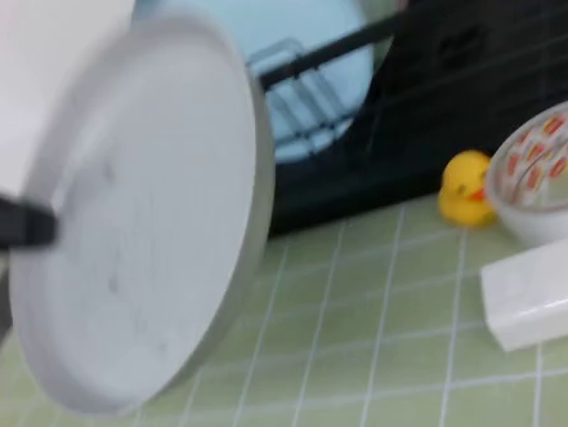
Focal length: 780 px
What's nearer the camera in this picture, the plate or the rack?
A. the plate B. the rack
A.

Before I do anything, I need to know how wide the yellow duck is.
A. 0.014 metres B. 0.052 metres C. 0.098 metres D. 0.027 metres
D.

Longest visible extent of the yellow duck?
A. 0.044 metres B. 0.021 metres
A.

